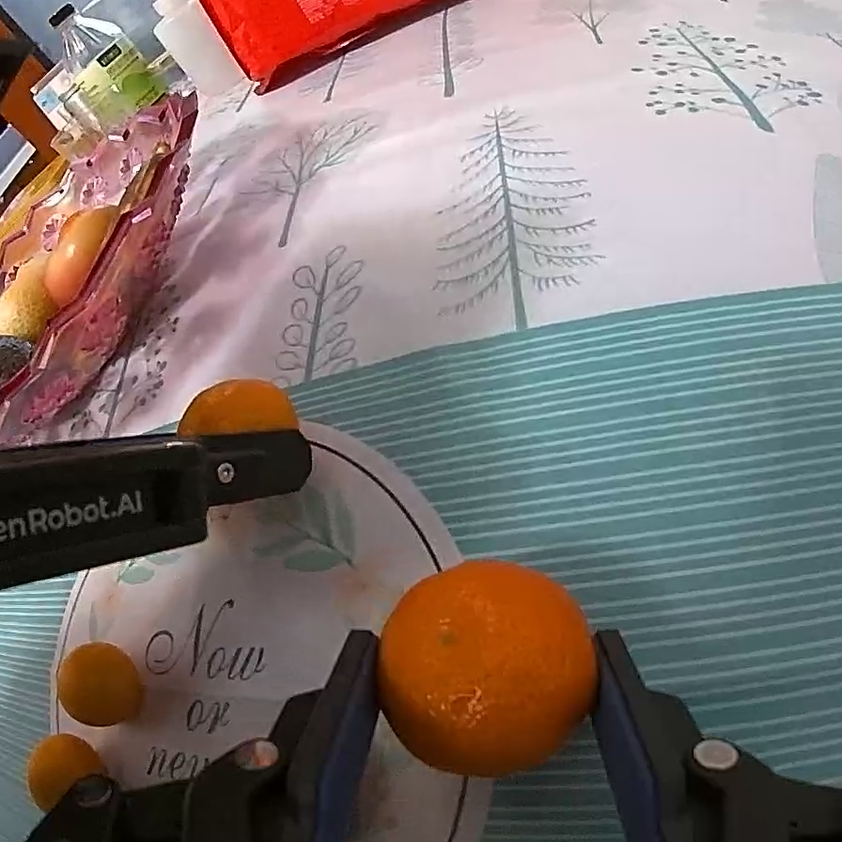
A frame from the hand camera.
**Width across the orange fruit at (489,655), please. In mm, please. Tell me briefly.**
The orange fruit at (489,655) is roughly 41 millimeters across.

